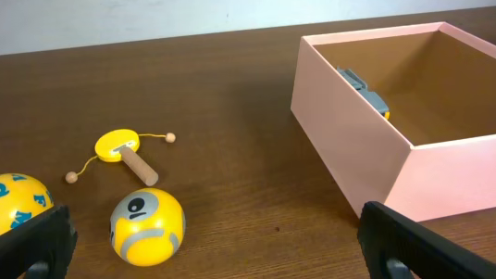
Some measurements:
(1) Would the gripper still be short of the yellow ball @ (9, 198) after advancing 10 inches in the direction it points?
Solution: no
(2) Is the yellow ball @ (9, 198) on the left or right of the gripper as seen in the photo? Tell me briefly.
Solution: Left!
